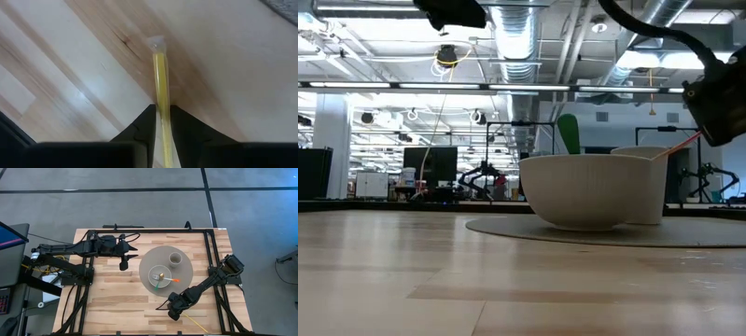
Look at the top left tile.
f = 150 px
Q: What's the camera depth reading for the yellow utensil near (x=160, y=79), in mm? Number only.
A: 85
Q: Let me know the depth of the spot at pixel (x=273, y=81). I need it in mm. Number only.
A: 79
Q: How distant is the spot at pixel (x=35, y=19) from the yellow utensil near (x=160, y=79), in mm? Number only.
A: 81
Q: Guess how far the spot at pixel (x=2, y=54) is from the lens. I need it in mm. Number only.
A: 98
Q: Which is the closer of the two, the spot at pixel (x=35, y=19) or the spot at pixel (x=3, y=101)?
A: spot at pixel (x=35, y=19)
